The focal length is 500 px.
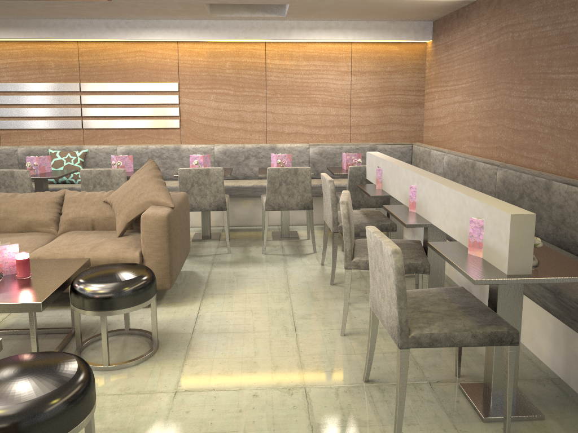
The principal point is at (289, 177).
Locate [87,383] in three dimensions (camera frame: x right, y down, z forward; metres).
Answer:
(-0.65, 0.66, 1.60)

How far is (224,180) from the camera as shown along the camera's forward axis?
18.2ft

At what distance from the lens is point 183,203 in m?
3.63

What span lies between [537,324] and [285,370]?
4.28 feet

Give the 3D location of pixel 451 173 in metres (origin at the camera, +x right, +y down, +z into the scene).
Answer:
(1.46, -0.03, 4.48)

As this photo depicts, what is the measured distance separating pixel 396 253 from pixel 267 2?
320cm

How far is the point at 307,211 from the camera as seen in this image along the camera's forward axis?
476 cm

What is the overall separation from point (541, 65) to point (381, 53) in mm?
2455

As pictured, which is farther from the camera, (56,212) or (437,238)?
(56,212)

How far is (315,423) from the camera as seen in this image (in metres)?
2.03

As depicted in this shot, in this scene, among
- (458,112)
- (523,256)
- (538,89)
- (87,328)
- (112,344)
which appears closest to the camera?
(523,256)

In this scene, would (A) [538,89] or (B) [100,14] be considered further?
(B) [100,14]

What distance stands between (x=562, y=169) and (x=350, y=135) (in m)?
2.83

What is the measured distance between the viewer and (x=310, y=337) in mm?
2773

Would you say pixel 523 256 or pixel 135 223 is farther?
pixel 135 223

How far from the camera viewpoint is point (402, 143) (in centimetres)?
564

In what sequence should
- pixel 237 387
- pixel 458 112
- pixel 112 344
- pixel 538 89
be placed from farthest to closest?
pixel 458 112, pixel 538 89, pixel 112 344, pixel 237 387

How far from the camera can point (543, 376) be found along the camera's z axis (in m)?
2.37

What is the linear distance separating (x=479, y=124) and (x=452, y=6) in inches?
45.8

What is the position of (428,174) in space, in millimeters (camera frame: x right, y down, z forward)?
(803, -16, 2870)

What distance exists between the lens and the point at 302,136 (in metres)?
5.71

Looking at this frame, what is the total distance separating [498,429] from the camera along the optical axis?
199 centimetres

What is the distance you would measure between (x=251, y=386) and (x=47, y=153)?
4135 millimetres
